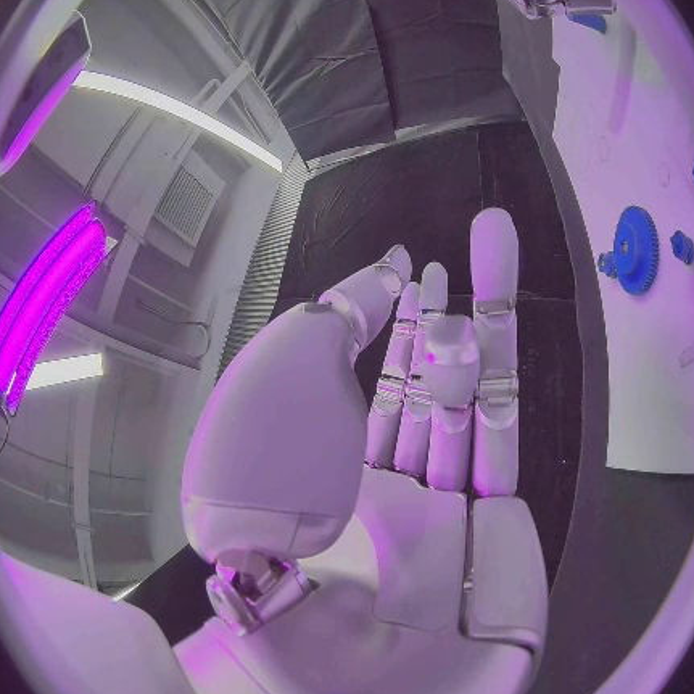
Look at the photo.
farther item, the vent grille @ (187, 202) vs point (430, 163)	vent grille @ (187, 202)
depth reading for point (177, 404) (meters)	1.51
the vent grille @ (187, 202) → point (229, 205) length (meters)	0.42
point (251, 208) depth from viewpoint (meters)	1.66
